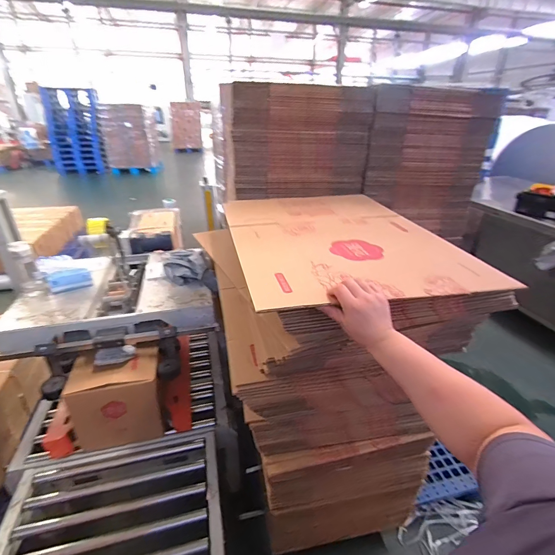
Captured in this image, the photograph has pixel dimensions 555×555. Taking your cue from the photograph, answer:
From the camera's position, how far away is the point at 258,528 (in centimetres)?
141.7

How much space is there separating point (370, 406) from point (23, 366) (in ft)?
5.748

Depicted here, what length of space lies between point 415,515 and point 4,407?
6.825ft

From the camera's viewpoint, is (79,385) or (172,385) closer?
(79,385)

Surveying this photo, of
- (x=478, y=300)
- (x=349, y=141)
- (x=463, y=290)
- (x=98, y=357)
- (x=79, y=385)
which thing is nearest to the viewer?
(x=463, y=290)

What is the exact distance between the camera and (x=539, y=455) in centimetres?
31.2

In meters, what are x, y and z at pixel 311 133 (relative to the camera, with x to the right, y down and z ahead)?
(0.131, -0.560, 1.253)

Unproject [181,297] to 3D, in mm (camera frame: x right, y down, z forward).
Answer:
(-367, 75, 1232)

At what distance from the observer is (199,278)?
4.185 feet

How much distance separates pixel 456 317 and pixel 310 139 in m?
0.873

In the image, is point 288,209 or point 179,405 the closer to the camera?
point 288,209

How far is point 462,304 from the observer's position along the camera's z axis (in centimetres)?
69.3

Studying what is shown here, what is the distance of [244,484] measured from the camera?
1.440 m

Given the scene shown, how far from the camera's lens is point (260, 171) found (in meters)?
1.279

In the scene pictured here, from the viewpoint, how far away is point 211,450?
1.147 metres

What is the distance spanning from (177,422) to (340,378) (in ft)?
2.393

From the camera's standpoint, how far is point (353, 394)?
840 mm

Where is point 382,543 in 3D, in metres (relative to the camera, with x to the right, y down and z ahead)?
(0.454, 1.149, 1.393)

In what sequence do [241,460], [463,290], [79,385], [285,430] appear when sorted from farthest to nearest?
[241,460] → [79,385] → [285,430] → [463,290]

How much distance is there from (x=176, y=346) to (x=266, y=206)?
23.89 inches

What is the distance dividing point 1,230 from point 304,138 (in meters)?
1.195

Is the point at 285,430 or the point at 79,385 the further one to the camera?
the point at 79,385

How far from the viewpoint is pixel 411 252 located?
774 mm
